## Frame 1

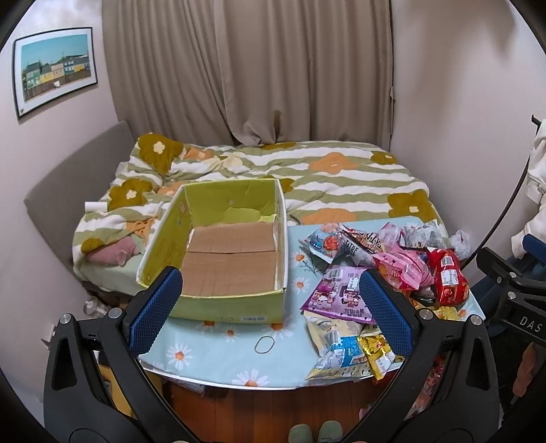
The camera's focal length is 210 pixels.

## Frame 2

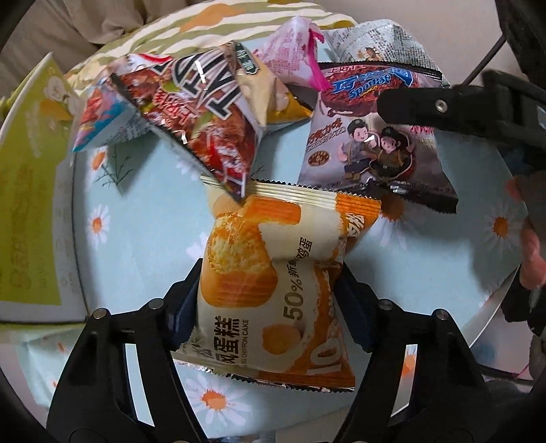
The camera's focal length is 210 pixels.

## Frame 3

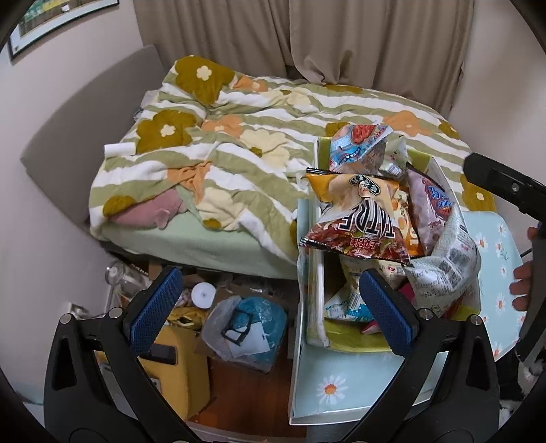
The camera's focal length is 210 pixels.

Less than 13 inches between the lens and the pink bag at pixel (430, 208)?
Yep.
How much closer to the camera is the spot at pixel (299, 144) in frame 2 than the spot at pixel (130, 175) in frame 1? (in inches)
36
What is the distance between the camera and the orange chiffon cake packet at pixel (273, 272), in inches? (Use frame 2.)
3
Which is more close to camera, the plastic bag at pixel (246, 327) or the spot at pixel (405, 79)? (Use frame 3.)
plastic bag at pixel (246, 327)
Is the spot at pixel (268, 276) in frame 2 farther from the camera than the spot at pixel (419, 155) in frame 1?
Nope.
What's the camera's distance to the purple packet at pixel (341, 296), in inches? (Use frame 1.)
13
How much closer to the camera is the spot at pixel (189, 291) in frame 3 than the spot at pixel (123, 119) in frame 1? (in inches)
17
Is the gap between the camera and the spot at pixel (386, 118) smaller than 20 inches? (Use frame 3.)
Nope.
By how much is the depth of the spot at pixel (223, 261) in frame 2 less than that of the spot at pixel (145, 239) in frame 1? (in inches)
27
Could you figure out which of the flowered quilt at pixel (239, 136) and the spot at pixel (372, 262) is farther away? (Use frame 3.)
flowered quilt at pixel (239, 136)
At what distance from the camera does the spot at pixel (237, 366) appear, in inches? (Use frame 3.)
25
